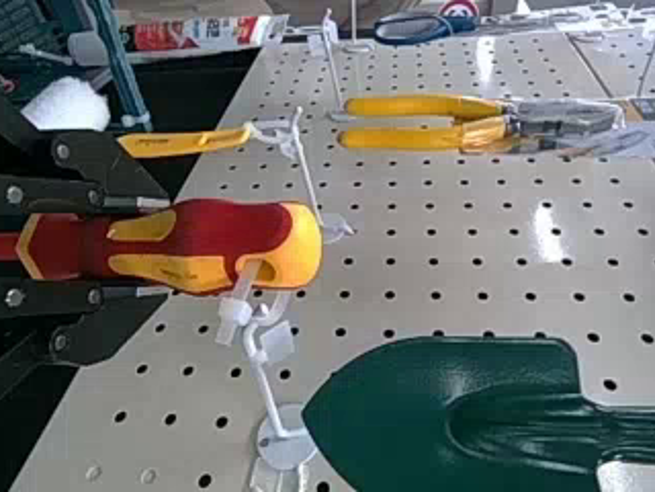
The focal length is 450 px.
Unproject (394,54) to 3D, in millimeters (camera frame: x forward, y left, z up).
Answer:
(560, -85, 244)

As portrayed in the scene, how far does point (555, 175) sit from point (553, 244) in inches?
3.21

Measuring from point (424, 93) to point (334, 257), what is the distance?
256mm

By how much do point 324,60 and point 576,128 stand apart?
390 millimetres

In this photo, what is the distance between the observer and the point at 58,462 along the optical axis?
23.4 cm

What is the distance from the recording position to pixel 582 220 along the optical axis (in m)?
0.312

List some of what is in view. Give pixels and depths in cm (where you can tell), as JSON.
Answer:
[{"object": "green trowel", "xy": [459, 411], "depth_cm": 14.8}, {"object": "white hook", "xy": [258, 359], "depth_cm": 17.4}, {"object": "screwdriver", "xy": [203, 230]}]

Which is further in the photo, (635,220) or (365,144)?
(635,220)

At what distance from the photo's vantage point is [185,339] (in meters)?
0.281

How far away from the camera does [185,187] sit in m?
0.399

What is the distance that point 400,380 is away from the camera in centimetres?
15.1

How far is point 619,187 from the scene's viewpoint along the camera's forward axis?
0.331 m

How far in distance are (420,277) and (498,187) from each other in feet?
0.375

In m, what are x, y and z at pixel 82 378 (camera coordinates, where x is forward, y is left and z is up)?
(0.269, 0.145, -0.079)

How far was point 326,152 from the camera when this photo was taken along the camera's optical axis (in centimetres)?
41.1

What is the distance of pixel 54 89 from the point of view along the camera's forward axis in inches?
11.87

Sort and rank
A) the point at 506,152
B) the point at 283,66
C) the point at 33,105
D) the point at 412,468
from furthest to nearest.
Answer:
1. the point at 283,66
2. the point at 33,105
3. the point at 506,152
4. the point at 412,468

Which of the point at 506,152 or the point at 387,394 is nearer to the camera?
the point at 387,394
